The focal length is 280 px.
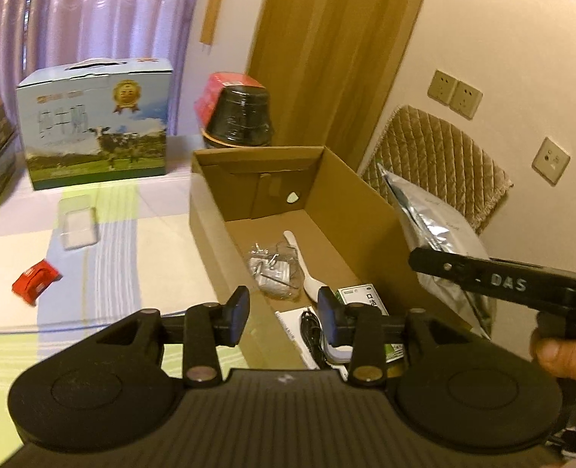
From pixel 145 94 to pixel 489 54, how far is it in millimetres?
810

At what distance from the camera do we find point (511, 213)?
0.561 m

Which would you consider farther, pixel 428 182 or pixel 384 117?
pixel 384 117

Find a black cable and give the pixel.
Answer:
(309, 329)

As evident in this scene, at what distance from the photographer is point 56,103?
0.290m

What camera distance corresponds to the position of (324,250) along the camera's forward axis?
450 millimetres

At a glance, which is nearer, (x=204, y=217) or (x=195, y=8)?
(x=204, y=217)

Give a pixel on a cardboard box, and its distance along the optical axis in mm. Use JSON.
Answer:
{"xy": [366, 195], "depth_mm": 377}

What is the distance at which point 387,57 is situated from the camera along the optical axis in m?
0.708

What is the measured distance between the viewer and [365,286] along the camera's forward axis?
0.366 m

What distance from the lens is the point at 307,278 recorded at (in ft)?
1.275

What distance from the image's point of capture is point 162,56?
1.026 m

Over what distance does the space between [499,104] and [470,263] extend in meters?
0.679

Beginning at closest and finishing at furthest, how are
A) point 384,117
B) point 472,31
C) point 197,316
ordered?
point 197,316 < point 472,31 < point 384,117

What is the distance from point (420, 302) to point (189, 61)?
1.244 metres

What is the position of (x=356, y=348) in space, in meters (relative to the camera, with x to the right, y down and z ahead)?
(0.019, 0.032, 0.073)

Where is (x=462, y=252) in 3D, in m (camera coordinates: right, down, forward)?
(0.129, 0.015, 0.182)

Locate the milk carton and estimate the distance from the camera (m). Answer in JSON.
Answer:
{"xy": [97, 122], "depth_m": 0.351}

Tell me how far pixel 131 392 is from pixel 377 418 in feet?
0.173

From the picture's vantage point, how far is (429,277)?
0.187 metres
